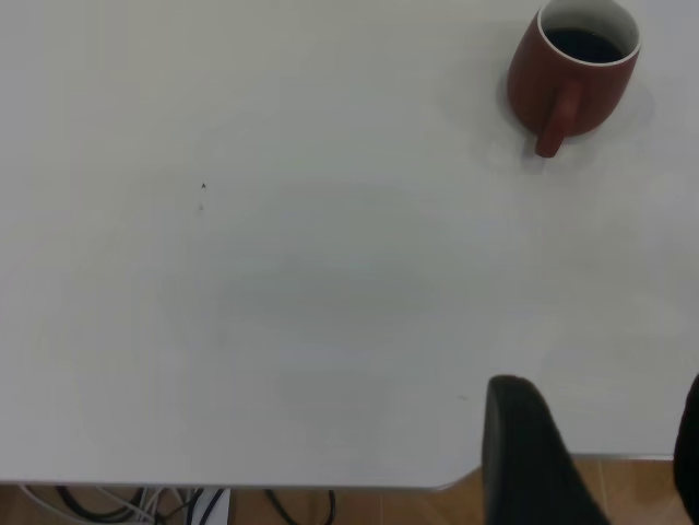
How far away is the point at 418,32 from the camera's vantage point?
24.42 inches

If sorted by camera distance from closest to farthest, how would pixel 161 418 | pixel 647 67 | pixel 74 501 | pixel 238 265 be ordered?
pixel 161 418 → pixel 238 265 → pixel 647 67 → pixel 74 501

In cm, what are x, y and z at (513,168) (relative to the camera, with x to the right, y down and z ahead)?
(13.1, -8.5, 55.9)

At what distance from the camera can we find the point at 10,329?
0.491 meters

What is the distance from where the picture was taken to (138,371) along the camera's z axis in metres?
0.480

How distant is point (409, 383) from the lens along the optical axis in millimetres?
480

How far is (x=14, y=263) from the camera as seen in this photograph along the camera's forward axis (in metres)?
0.513

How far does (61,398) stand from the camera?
471 mm

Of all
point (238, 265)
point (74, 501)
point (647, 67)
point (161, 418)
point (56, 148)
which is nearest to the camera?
point (161, 418)

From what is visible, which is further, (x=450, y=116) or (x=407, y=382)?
(x=450, y=116)

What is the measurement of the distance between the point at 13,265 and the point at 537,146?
1.379 feet

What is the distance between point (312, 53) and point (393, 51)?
73 mm

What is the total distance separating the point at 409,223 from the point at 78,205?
26.3 centimetres

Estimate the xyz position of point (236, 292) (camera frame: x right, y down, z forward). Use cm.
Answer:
(-9.1, 1.7, 50.7)

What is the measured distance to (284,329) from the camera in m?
0.495

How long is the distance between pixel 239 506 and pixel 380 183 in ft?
3.120

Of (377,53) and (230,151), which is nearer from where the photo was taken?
(230,151)

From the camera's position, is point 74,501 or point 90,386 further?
point 74,501

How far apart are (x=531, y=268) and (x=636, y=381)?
0.361 feet

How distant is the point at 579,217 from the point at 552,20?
16.0 cm

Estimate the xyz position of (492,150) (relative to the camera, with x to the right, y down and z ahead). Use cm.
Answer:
(11.4, -10.2, 56.7)

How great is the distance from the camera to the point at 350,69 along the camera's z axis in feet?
1.969

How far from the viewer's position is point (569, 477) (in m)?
0.090
